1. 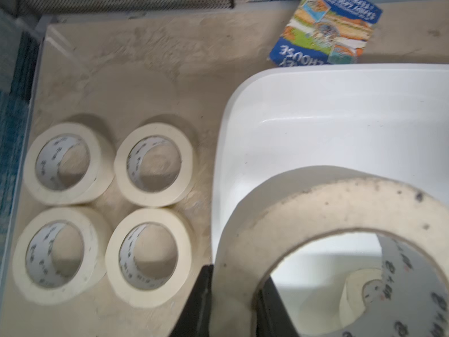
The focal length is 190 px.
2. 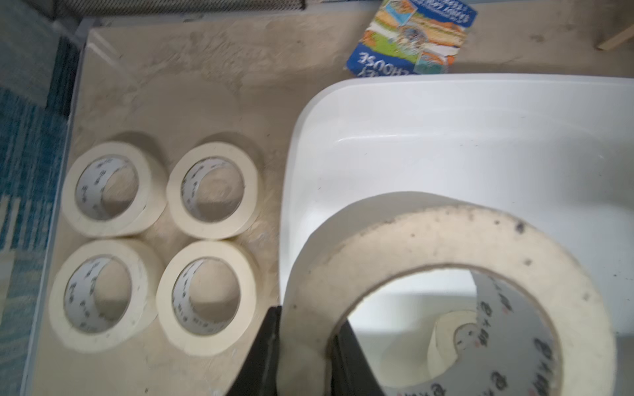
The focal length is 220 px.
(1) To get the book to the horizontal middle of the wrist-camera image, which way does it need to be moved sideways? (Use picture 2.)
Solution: Left
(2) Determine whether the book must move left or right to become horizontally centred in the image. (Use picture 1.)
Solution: Left
